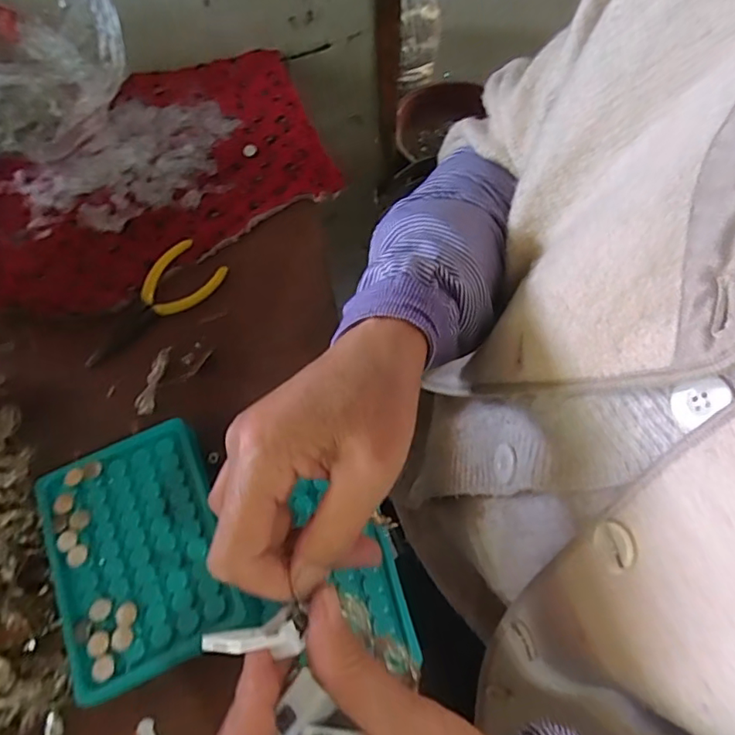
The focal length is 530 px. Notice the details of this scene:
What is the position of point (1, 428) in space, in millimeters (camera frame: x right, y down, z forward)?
(-258, 42, 378)

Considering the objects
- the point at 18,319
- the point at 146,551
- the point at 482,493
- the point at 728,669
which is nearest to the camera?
the point at 728,669

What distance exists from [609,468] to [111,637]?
10.94 inches

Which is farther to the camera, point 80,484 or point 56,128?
point 56,128

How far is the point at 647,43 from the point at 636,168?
2.01 inches

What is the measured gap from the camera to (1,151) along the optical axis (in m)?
0.475

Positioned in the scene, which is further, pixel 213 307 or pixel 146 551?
pixel 213 307

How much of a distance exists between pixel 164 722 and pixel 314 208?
382 millimetres

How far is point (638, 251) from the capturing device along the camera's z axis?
23.0 centimetres

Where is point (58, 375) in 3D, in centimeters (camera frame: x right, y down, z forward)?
(-22.9, 0.6, 39.6)

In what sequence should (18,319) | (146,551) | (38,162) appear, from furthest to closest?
1. (38,162)
2. (18,319)
3. (146,551)

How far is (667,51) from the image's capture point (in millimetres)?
216

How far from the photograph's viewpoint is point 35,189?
468 millimetres

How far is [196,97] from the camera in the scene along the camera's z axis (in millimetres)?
521

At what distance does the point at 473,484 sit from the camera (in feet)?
1.193

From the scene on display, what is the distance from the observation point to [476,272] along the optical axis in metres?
0.294

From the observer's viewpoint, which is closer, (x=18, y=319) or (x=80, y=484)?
(x=80, y=484)

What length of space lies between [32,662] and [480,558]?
26.7cm

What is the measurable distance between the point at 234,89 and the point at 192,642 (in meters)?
0.489

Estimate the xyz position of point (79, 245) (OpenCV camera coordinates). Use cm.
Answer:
(-23.9, -10.2, 43.7)

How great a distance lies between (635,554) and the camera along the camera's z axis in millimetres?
236

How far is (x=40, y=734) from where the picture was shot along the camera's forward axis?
0.296m

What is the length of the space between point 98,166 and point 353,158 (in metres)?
0.341
